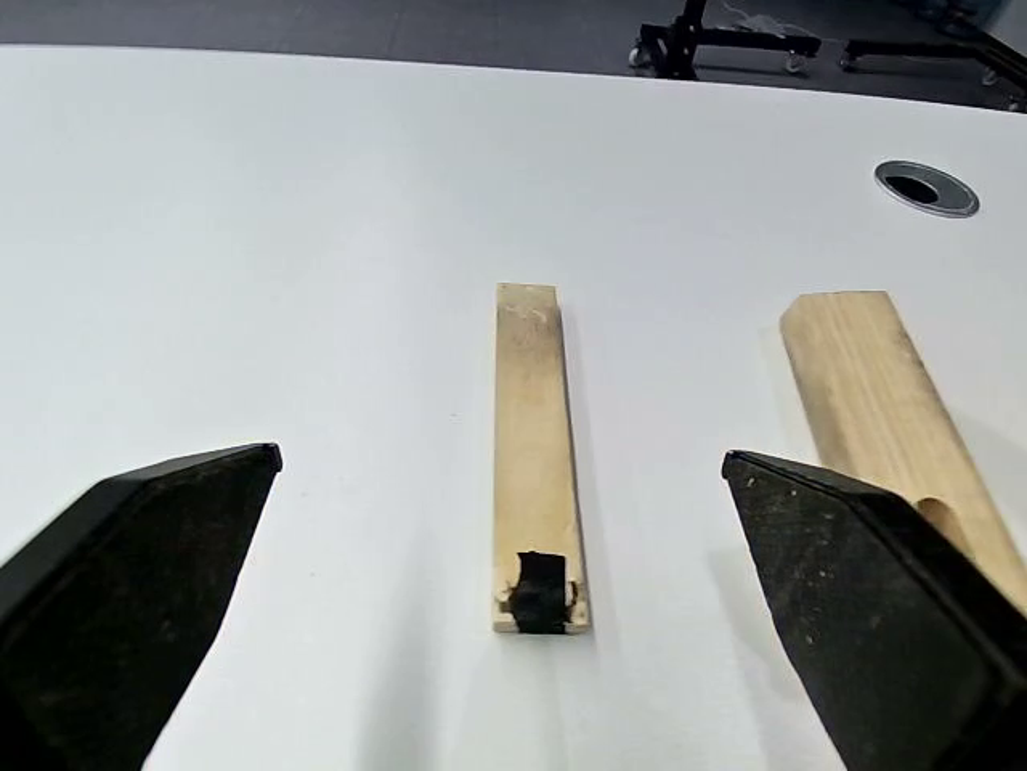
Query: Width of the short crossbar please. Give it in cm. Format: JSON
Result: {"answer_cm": 2.5}
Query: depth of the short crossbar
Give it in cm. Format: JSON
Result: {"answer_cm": 16.8}
